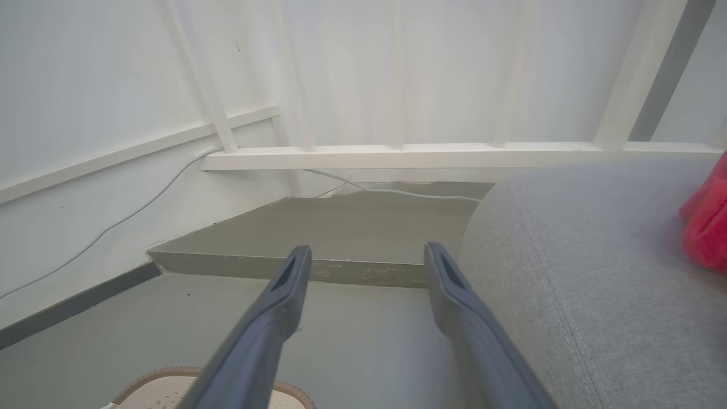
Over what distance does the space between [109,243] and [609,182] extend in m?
0.90

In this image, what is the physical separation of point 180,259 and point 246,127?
14.33 inches

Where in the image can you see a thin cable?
(114, 224)

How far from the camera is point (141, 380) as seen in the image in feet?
1.12

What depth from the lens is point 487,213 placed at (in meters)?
0.33

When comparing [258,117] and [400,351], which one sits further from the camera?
[258,117]

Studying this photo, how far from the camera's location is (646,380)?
0.419ft

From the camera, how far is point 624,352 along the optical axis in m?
0.14

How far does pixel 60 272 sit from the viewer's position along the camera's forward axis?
57.9cm

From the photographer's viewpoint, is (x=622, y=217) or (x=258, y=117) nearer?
(x=622, y=217)

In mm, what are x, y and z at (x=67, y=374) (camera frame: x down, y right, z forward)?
(336, -578, 505)

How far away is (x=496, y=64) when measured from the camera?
0.63m

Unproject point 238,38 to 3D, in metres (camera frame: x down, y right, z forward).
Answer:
(-0.364, -0.271, 0.602)

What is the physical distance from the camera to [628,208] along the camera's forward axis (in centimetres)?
21.3

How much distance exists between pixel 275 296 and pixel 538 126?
742 millimetres

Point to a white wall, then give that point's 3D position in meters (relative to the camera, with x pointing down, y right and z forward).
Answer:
[439,76], at (-0.313, 0.194, 0.677)

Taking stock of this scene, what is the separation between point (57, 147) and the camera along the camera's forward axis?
0.50 meters

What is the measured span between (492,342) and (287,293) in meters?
0.06

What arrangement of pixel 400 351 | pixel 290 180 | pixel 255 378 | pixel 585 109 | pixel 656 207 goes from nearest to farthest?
pixel 255 378, pixel 656 207, pixel 400 351, pixel 585 109, pixel 290 180
